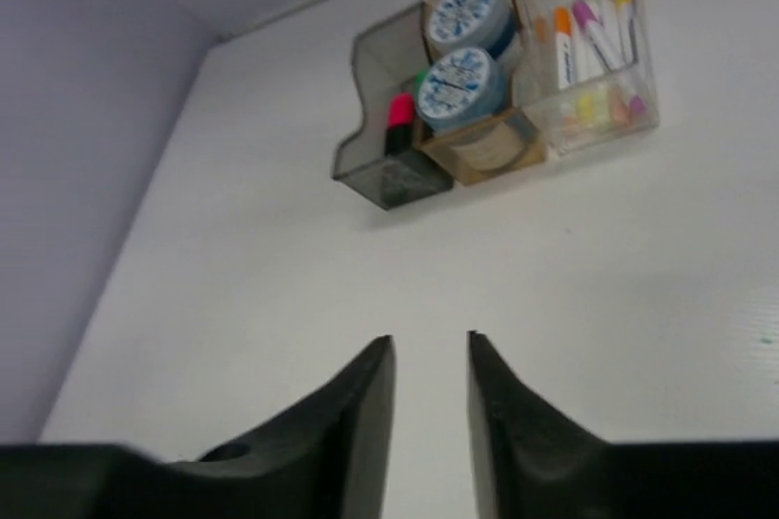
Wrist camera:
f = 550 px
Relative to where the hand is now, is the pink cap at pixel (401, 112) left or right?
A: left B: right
A
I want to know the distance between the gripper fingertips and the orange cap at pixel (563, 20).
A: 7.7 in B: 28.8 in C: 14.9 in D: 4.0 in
C
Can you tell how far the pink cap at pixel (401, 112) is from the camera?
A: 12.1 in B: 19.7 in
B
